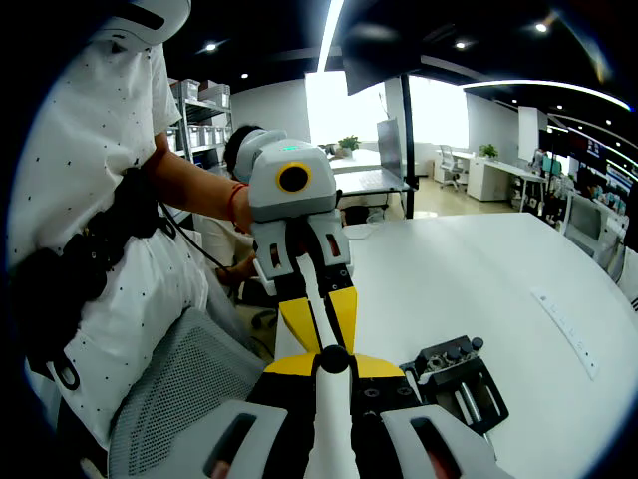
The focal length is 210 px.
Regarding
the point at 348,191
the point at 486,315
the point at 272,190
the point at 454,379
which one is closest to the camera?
the point at 272,190

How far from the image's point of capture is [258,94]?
10.938 ft

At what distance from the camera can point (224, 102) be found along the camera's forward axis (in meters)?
2.017

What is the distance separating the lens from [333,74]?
10.519 feet

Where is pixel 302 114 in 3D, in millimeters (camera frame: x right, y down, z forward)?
(-526, -2864, 3645)

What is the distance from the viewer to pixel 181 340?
192 millimetres

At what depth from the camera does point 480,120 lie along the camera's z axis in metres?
3.397

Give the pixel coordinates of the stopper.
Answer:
[333, 359]

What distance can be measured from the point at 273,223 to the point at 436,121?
513.8 cm

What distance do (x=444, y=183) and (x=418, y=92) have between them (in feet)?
7.104

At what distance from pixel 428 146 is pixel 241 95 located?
4.224 metres

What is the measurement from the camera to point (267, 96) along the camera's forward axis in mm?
3382

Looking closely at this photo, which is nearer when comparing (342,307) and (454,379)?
(342,307)

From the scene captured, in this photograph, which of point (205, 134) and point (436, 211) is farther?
point (436, 211)

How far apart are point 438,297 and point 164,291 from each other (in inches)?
17.62

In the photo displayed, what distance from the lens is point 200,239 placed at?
32.0 cm

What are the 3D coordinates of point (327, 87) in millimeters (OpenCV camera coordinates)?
(-15, -3417, 3363)

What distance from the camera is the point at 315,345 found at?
13.0 cm
